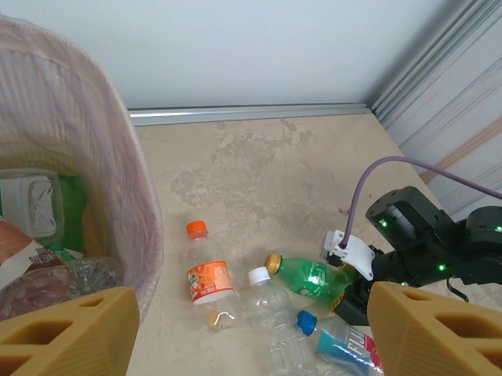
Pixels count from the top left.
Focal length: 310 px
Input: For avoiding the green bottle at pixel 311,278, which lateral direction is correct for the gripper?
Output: Left.
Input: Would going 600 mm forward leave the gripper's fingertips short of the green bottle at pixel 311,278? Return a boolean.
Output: False
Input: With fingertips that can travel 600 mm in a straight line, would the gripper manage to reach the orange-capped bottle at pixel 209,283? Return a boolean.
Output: True
